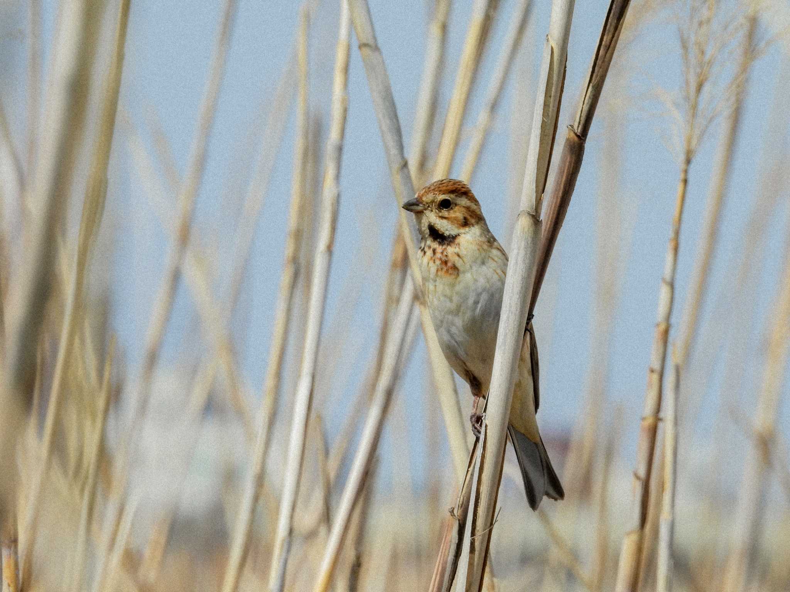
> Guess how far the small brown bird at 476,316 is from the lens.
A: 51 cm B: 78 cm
A
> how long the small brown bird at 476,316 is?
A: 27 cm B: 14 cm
B
